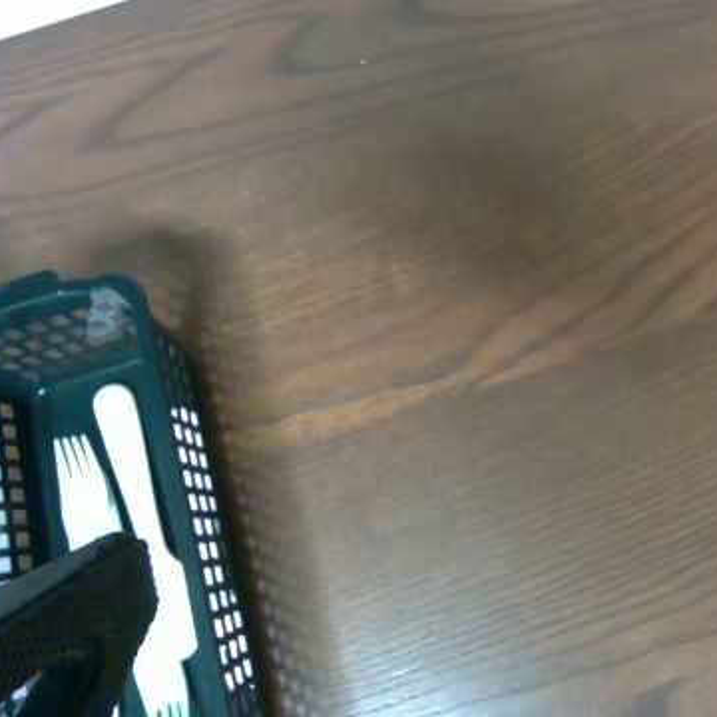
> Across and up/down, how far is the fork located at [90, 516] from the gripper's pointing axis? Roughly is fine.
204 millimetres left, then 162 millimetres down
